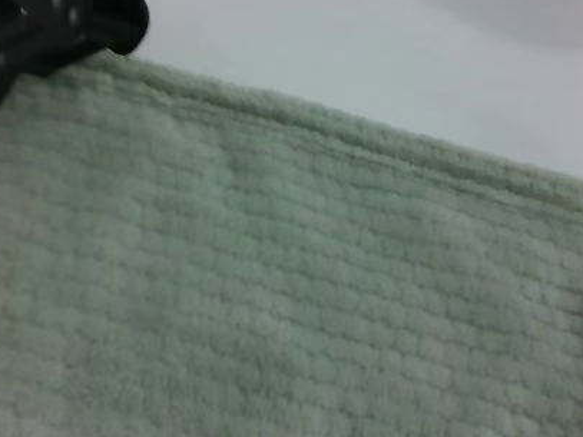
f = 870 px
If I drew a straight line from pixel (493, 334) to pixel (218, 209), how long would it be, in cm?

10.1 cm

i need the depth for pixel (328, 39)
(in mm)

376 mm

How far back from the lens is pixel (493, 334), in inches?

11.8 in

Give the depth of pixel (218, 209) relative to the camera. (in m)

0.301 m

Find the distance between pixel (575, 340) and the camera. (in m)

0.306 m

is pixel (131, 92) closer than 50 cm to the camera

yes

